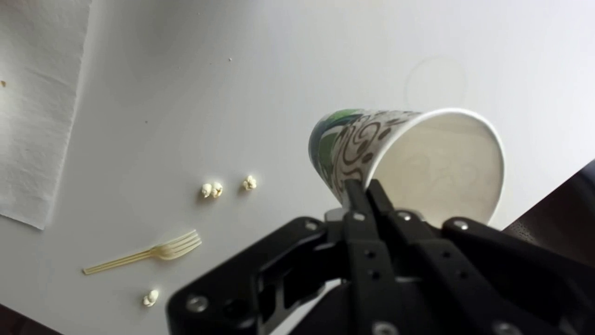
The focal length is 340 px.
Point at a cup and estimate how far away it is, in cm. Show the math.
Position in the image: (430, 151)
Endpoints: (315, 168), (504, 166)
Apparent span = sqrt((504 - 315)**2 + (168 - 166)**2) = 189 px
True span ~ 11.3 cm
Depth = focal length * true span / apparent span = 340 * 11.3 / 189 = 20.3 cm
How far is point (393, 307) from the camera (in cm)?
7.6
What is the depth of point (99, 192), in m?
0.389
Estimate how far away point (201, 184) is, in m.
0.397
